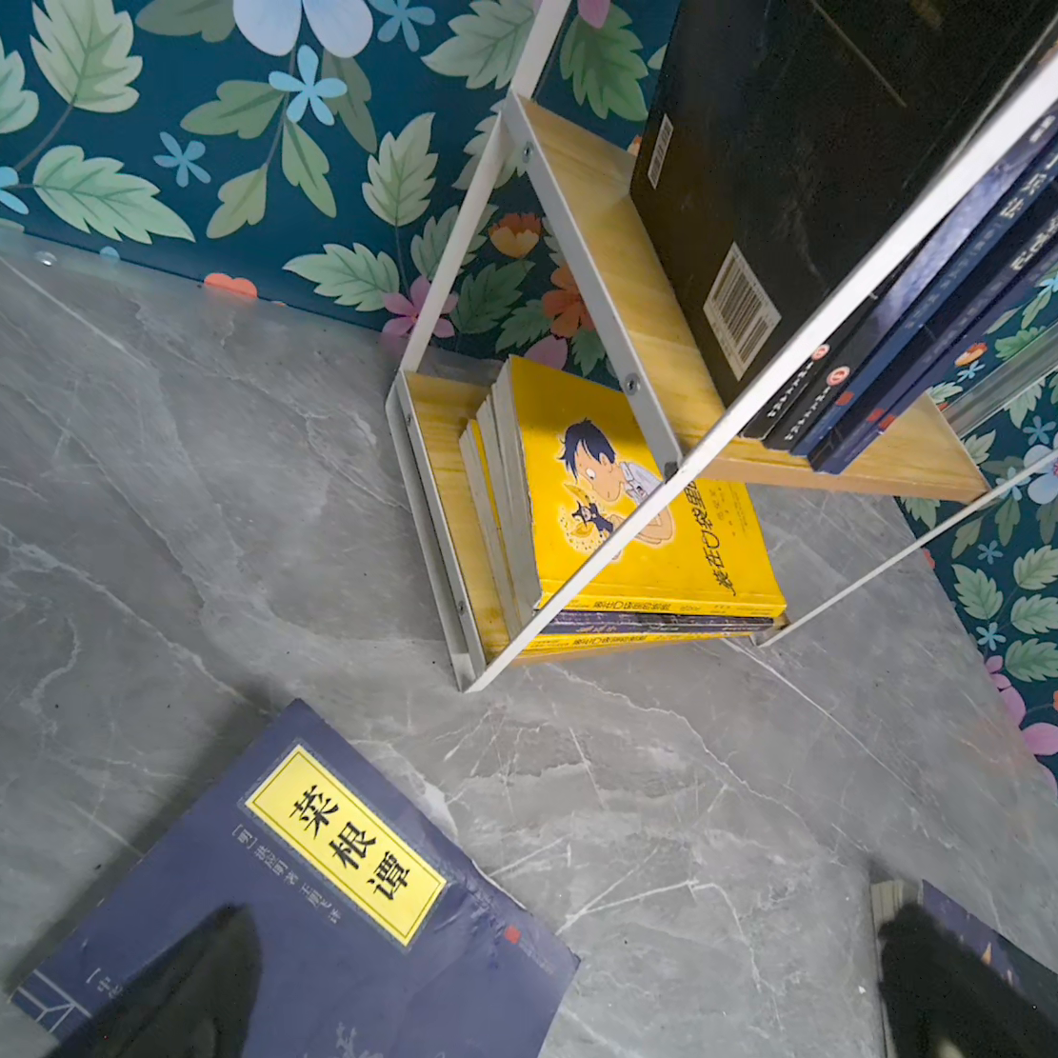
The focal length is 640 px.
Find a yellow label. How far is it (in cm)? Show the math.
Position in the image: (303, 799)
Opposite edges: (271, 773), (426, 914)
Apparent size = √((426 - 271)² + (914 - 773)²) = 210 px
Physical size ≈ 9.1 cm
Distance from the camera = focal length × physical size / apparent size = 640 × 9.1 / 210 = 27.7 cm
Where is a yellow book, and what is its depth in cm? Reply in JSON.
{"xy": [690, 565], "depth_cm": 41.7}
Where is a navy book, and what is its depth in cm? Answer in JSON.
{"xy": [417, 978], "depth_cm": 28.0}
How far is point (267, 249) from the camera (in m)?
0.432
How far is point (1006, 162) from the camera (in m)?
0.173
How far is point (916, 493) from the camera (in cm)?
35.3
